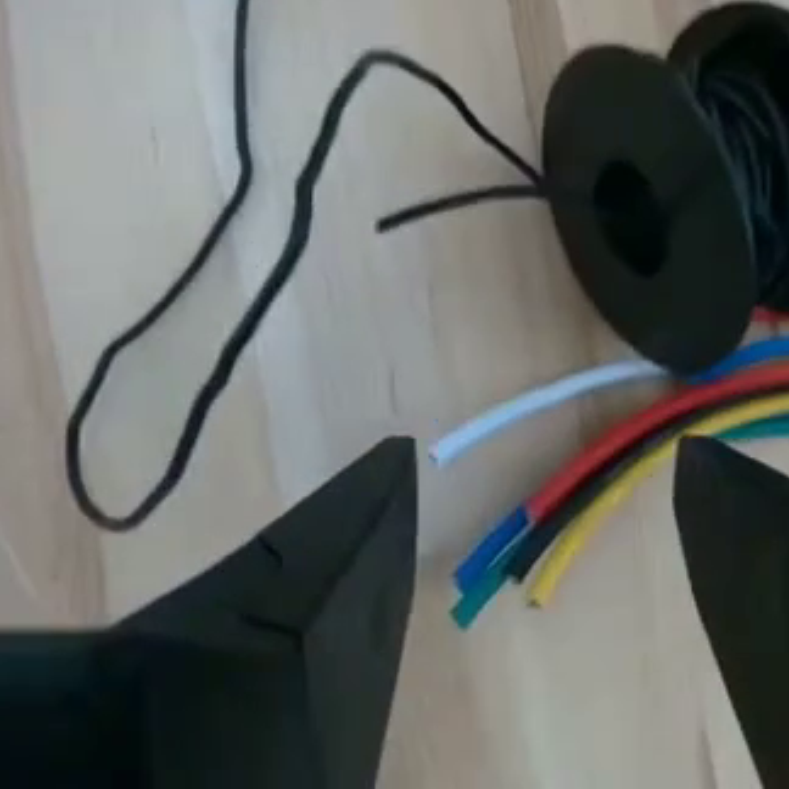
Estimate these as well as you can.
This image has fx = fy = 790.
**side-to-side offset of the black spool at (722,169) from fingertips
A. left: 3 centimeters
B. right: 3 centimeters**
B.

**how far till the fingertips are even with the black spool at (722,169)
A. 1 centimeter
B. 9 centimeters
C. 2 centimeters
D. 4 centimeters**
D.

